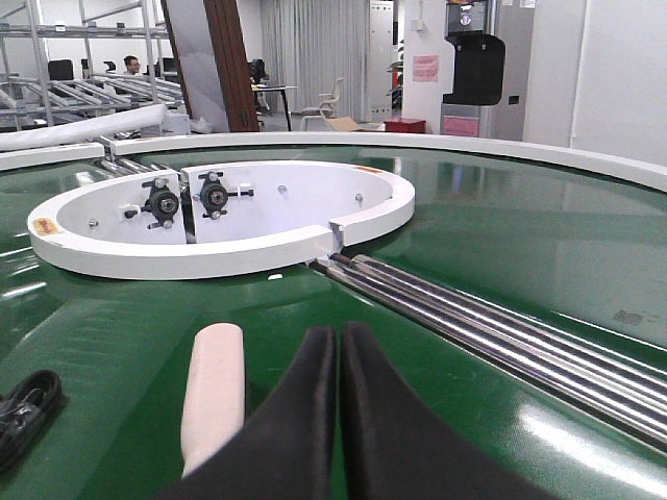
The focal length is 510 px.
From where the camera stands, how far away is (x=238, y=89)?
6.665ft

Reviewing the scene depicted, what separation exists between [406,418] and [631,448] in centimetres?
35.3

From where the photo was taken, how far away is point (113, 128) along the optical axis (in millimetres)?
1860

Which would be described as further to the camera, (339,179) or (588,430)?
(339,179)

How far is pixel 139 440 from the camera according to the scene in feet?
1.223

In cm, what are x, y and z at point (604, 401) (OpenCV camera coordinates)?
(20.8, 13.0, 40.1)

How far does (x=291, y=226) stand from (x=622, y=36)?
8.931 feet

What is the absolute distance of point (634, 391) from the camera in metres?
0.411

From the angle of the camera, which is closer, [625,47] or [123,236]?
[123,236]

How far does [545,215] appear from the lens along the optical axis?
879 millimetres

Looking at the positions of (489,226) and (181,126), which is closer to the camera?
(489,226)

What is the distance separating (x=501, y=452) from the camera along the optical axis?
13.81 inches

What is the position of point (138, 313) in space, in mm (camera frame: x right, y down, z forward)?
(-212, 87, 559)

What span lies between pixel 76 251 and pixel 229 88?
149.7 centimetres

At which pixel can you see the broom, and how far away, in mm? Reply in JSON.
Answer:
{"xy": [214, 396], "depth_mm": 326}

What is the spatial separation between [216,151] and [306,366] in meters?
1.561

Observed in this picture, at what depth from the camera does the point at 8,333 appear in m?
0.521

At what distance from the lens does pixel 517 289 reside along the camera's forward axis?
0.602 metres
